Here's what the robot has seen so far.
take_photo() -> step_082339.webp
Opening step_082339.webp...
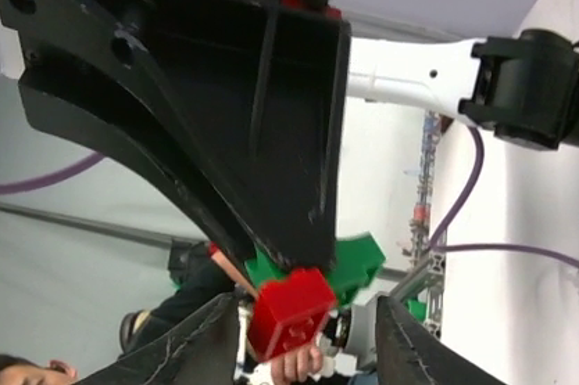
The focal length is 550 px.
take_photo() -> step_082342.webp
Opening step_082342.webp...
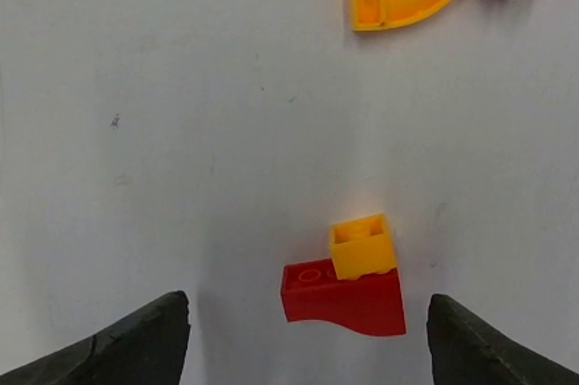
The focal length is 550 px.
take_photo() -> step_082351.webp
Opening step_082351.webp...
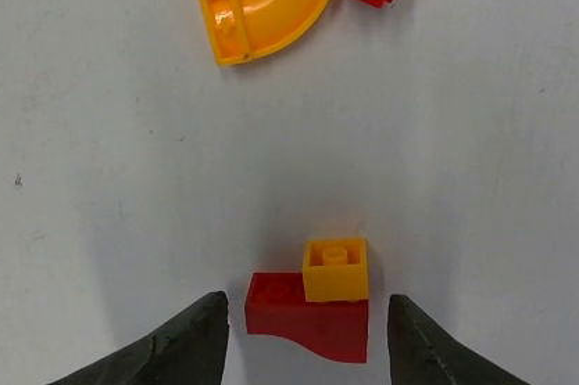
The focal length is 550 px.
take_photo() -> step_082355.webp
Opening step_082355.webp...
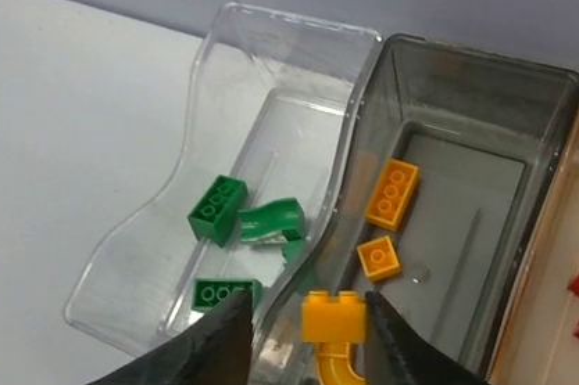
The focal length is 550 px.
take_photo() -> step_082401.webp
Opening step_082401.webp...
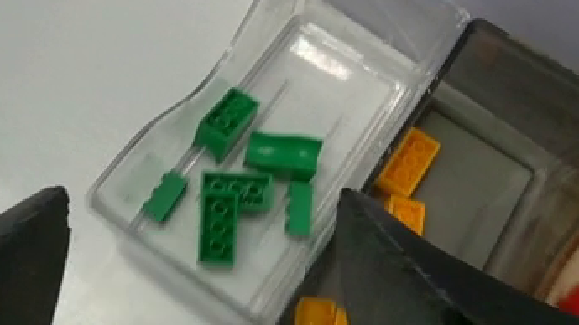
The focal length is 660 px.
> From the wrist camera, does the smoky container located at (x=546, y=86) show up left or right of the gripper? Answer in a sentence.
For the smoky container located at (x=546, y=86), it's right.
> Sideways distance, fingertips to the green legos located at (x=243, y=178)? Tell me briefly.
1.4 centimetres to the right, approximately.
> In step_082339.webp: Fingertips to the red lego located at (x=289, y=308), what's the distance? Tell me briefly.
2.5 centimetres from the fingertips.
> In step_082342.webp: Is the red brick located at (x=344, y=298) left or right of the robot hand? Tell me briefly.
Right, judging by the image.
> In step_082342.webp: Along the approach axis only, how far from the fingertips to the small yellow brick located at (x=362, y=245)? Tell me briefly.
The small yellow brick located at (x=362, y=245): 0.7 centimetres.
